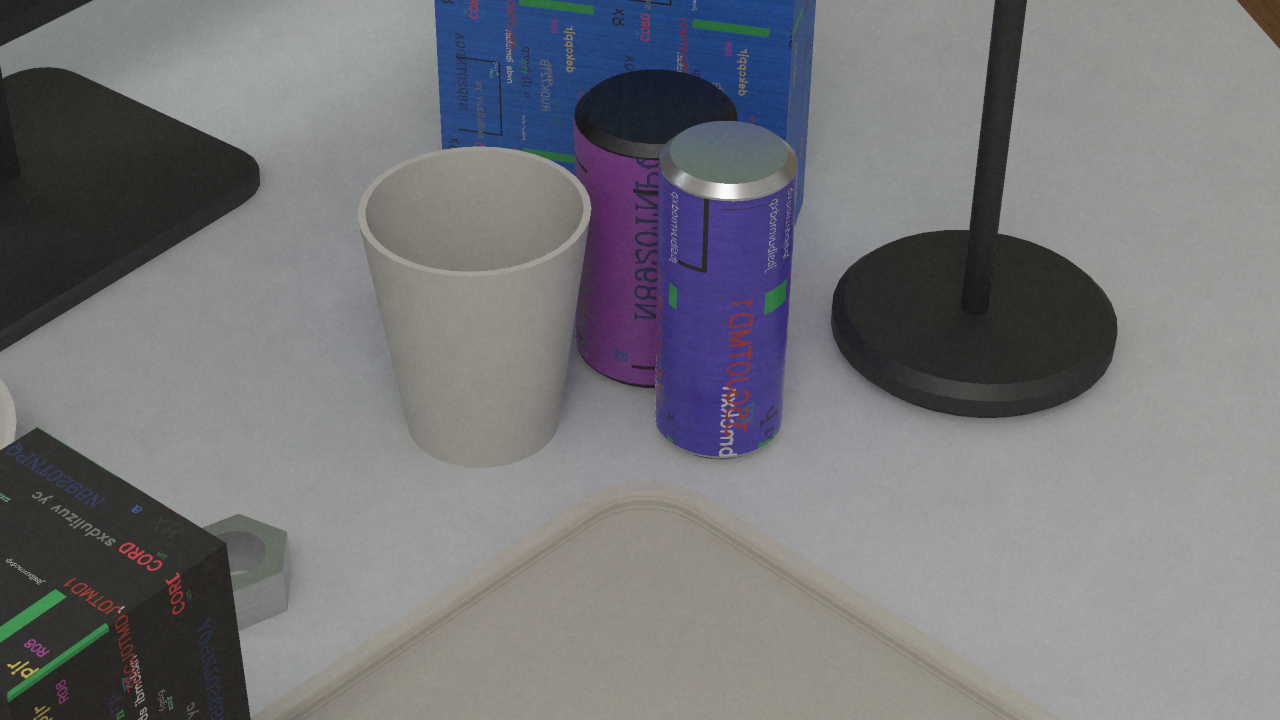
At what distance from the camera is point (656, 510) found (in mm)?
881

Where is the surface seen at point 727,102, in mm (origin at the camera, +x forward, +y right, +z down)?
(899, 35, -104)

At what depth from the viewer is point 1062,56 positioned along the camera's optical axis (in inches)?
46.26

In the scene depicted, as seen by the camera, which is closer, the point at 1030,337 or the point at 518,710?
the point at 518,710

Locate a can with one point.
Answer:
[723,287]

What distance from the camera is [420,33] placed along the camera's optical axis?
1.19 meters

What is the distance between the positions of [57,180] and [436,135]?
184 mm

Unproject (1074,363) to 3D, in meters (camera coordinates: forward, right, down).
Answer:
(0.935, 0.182, 0.001)

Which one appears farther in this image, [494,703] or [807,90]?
[807,90]

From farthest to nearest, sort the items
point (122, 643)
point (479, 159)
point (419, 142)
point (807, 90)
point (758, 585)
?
point (419, 142)
point (807, 90)
point (479, 159)
point (758, 585)
point (122, 643)

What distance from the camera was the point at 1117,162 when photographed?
3.586ft

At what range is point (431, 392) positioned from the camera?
2.888ft

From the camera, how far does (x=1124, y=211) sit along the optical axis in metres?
1.06

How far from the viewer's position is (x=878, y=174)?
108.2 centimetres

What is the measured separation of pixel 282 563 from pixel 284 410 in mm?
119

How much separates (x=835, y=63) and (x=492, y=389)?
0.37 meters

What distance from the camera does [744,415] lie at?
35.19 inches

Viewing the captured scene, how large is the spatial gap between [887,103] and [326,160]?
0.28m
